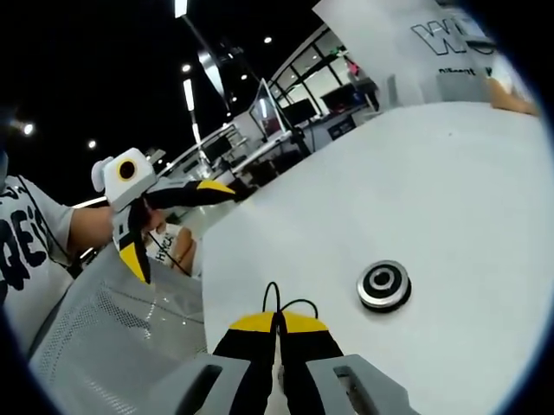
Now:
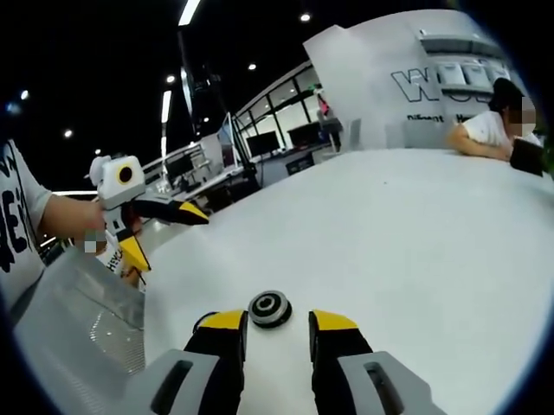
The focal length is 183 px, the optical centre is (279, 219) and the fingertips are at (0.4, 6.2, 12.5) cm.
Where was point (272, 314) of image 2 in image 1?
[392, 294]
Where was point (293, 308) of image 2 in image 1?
[412, 286]
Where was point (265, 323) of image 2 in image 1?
[382, 306]
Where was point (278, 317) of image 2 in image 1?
[399, 298]
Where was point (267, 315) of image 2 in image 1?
[386, 295]
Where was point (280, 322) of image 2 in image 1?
[399, 305]
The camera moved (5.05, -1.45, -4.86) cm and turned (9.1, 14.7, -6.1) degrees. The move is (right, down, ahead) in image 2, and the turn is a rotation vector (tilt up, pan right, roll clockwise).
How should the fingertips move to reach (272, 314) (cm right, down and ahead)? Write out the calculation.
In image 1: (392, 294)
Lens distortion: too large to triangulate
Depth ≈ 15.6 cm
Right of the camera ≈ -0.6 cm
Down from the camera ≈ 8.9 cm
Offset = (right, down, depth) - fingertips = (-0.6, 8.9, 15.6) - (0.4, 6.2, 12.5) = (-1.0, 2.7, 3.1) cm
Would closing now pinch that exact spot? no
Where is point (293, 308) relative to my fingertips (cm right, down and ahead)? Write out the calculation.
In image 1: (412, 286)
Lens distortion: too large to triangulate
Depth ≈ 17.8 cm
Right of the camera ≈ 1.5 cm
Down from the camera ≈ 9.4 cm
Offset = (right, down, depth) - fingertips = (1.5, 9.4, 17.8) - (0.4, 6.2, 12.5) = (1.1, 3.2, 5.3) cm
Would closing now pinch that exact spot? no
